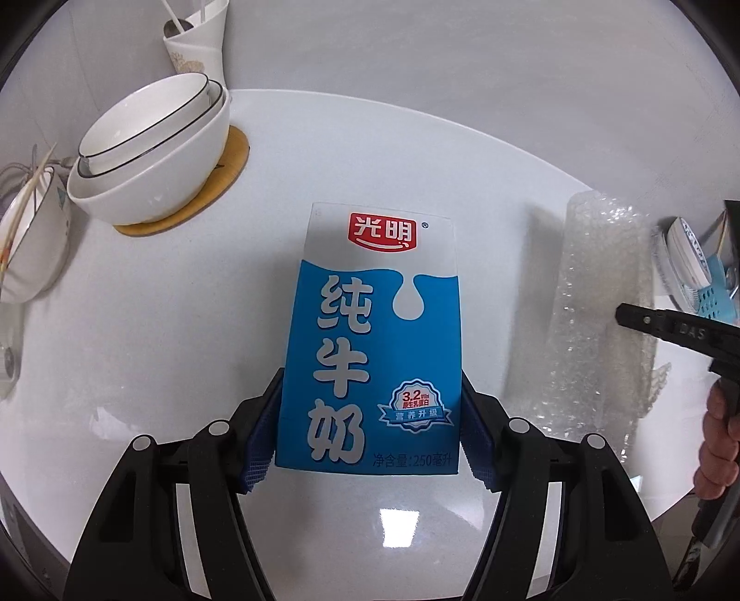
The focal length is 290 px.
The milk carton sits 4 inches from the camera.
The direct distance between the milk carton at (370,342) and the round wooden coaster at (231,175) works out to 10 inches.
